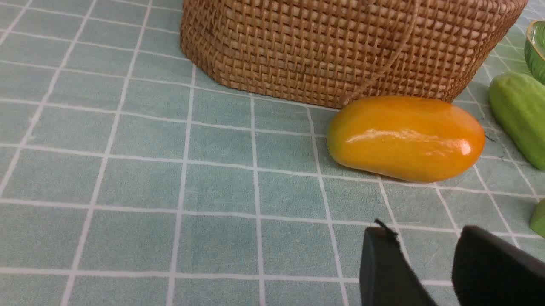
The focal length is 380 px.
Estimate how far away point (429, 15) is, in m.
0.262
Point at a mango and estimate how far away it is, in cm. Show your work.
Position in the image: (404, 138)
Edges: (328, 128), (483, 148)
Size in pixels = sqrt((483 - 328)**2 + (148 - 128)**2) = 156 px
Real size ~ 11.1 cm
Distance from the camera = focal length * real size / size in pixels = 380 * 11.1 / 156 = 27.0 cm
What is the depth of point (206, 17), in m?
0.290
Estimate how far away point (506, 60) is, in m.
0.459
